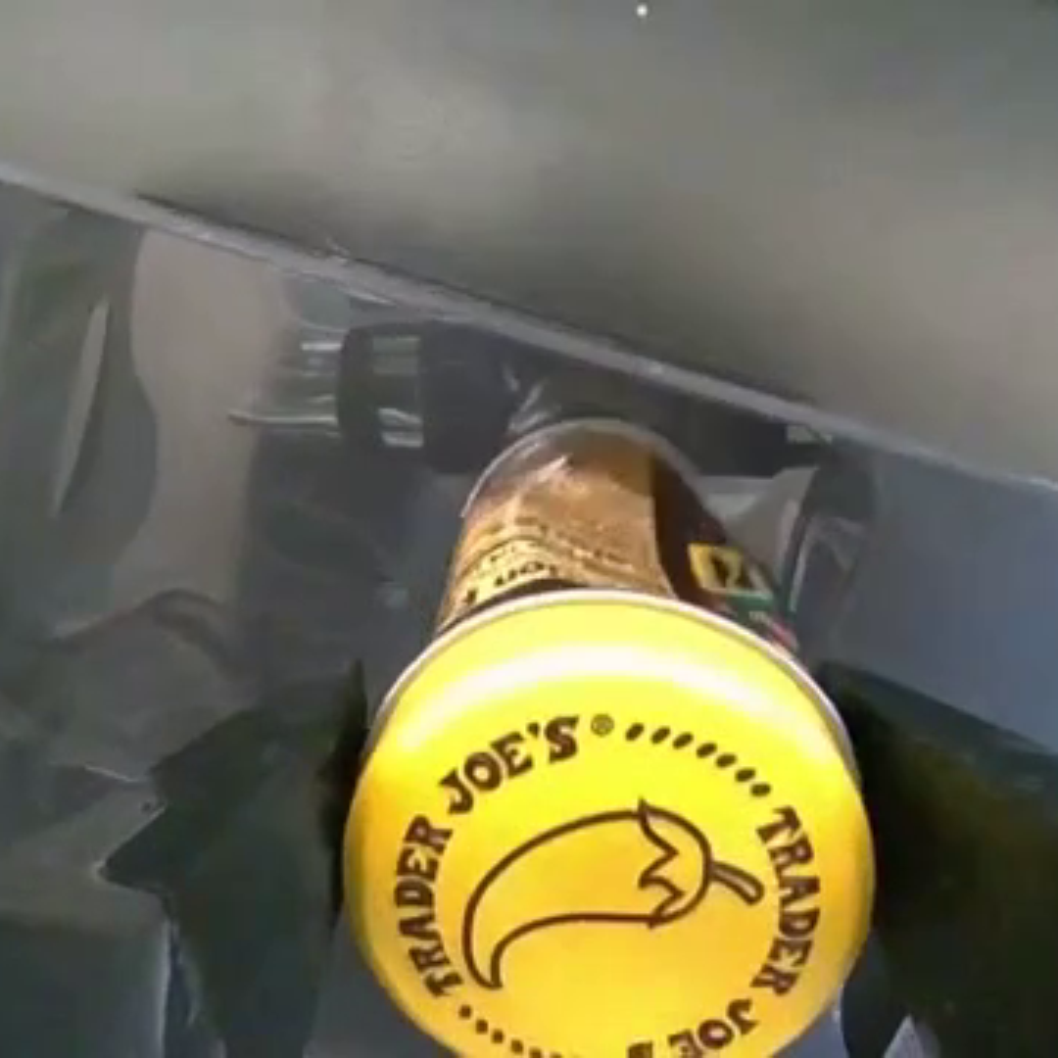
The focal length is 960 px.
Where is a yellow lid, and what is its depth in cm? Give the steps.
Location: (612, 871)
Opposite edges: (351, 825), (865, 825)
Apparent size = 865 − 351 = 514 px
True size ≈ 4.5 cm
Distance from the camera = focal length × true size / apparent size = 960 × 4.5 / 514 = 8.4 cm
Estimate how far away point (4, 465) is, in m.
0.20
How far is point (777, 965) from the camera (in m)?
0.09
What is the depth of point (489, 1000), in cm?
9.0
